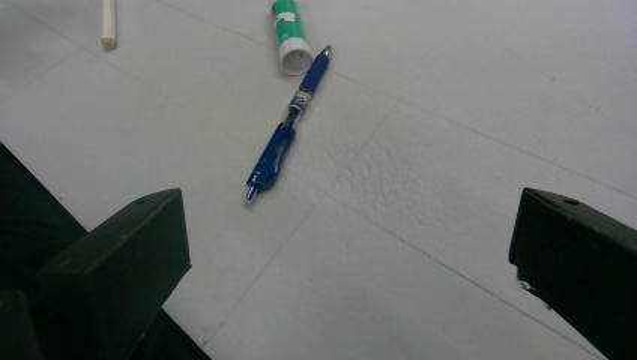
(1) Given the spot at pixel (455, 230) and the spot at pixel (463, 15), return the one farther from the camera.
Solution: spot at pixel (463, 15)
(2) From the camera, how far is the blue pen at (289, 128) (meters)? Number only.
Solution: 0.225
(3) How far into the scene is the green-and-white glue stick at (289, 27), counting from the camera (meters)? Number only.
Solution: 0.258
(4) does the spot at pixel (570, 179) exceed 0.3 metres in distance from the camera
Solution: no
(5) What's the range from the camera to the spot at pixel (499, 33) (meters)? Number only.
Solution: 0.260
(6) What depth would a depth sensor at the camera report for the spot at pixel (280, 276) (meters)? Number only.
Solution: 0.184
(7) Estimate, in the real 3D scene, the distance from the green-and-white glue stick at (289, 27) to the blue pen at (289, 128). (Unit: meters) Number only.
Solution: 0.092
